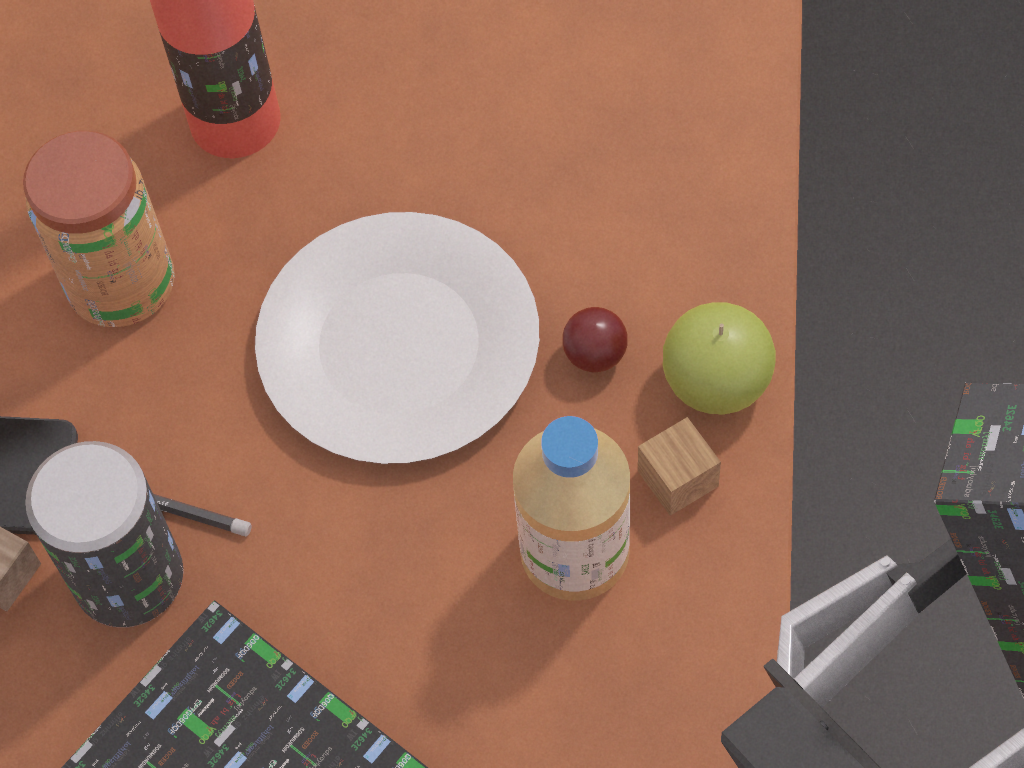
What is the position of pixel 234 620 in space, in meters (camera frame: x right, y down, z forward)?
(-0.160, 0.136, 1.271)

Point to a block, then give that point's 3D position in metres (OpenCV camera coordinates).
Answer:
(678, 466), at (0.097, 0.048, 1.282)

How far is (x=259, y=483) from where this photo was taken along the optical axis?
1327 millimetres

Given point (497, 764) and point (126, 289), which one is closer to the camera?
point (497, 764)

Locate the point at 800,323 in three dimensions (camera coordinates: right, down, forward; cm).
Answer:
(29.5, -6.2, 225.7)

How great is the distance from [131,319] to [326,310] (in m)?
0.121

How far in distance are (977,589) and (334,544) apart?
1.552 feet

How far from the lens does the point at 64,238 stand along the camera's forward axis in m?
1.283

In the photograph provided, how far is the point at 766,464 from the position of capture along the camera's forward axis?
1318mm

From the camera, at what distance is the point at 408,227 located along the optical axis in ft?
4.554

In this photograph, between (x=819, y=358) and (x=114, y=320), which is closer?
(x=114, y=320)

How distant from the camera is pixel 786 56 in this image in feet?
4.759

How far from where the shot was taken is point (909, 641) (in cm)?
209.7

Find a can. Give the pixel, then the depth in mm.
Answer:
[105,533], 1183 mm

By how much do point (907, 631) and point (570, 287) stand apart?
852mm

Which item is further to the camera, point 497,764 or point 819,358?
point 819,358

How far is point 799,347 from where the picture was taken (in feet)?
7.365

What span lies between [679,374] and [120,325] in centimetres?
35.1

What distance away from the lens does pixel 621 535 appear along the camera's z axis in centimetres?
123.5
